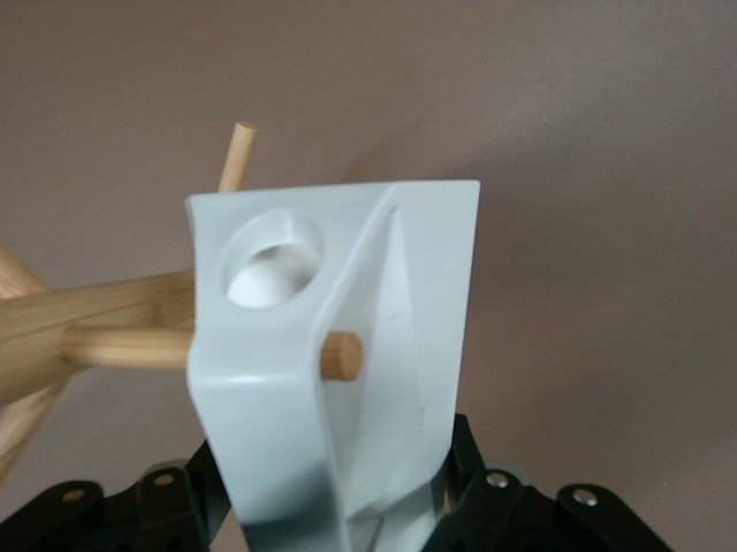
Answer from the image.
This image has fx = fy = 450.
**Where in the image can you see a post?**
(36,338)

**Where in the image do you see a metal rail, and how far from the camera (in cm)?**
I don't see the metal rail anywhere in the frame.

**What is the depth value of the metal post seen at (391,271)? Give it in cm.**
No metal post in view, so I can't say.

